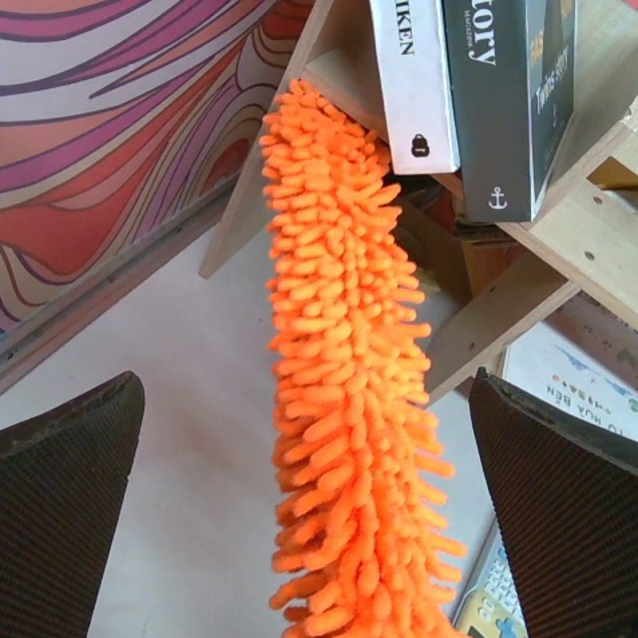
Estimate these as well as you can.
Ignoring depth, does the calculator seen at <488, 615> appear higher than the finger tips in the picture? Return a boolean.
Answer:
False
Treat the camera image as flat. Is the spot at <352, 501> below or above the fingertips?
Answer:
Below
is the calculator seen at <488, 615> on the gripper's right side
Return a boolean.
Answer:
True
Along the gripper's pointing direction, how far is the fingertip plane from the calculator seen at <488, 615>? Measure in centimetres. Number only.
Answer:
0.8
